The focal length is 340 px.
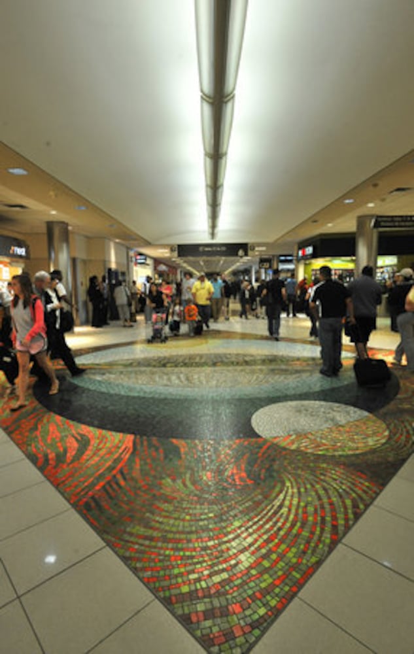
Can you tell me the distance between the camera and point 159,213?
942 centimetres

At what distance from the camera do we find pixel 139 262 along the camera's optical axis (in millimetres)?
18641

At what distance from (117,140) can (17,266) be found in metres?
7.02

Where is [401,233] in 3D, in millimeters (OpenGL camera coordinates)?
(8257, 3989, -14352)

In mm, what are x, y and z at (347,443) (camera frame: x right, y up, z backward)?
(1188, -986, -2852)

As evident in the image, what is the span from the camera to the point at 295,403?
3900 mm

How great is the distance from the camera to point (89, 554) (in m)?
1.71

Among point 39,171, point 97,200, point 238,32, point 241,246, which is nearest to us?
point 238,32

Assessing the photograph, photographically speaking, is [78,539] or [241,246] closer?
[78,539]

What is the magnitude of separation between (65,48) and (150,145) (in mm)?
2130

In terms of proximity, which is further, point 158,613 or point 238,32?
point 238,32

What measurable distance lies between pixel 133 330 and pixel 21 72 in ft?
28.1

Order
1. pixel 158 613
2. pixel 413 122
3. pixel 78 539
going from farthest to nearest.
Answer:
1. pixel 413 122
2. pixel 78 539
3. pixel 158 613

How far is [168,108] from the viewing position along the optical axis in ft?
13.1

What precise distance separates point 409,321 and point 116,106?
489 cm

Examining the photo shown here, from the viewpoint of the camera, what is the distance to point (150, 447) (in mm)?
2875

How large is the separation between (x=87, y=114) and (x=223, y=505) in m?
4.38

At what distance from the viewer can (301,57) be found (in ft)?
10.3

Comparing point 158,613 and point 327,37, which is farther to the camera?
point 327,37

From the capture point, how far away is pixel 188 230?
12.6m

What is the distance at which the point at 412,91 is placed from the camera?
12.0 ft

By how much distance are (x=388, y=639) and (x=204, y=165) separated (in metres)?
5.98

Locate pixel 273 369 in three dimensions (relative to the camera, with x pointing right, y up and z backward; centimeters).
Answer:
(109, -70, -557)
